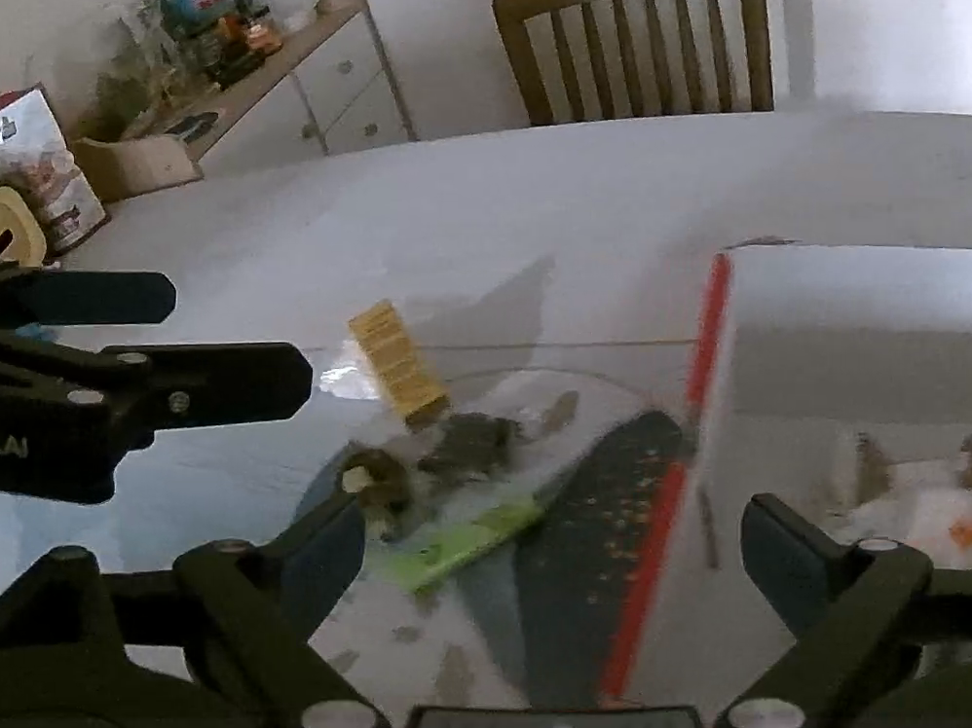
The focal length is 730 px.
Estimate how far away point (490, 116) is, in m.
1.382
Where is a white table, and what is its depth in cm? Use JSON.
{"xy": [561, 208], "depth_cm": 56.2}
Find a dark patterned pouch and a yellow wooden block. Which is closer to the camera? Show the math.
Dark patterned pouch: pixel (589, 540), depth ≈ 34.0 cm
Yellow wooden block: pixel (397, 358), depth ≈ 41.6 cm
Depths: 34.0 < 41.6
Closer to the camera: dark patterned pouch
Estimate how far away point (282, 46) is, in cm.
111.6
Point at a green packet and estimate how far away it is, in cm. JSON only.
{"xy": [463, 543], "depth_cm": 33.9}
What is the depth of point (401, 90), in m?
1.376
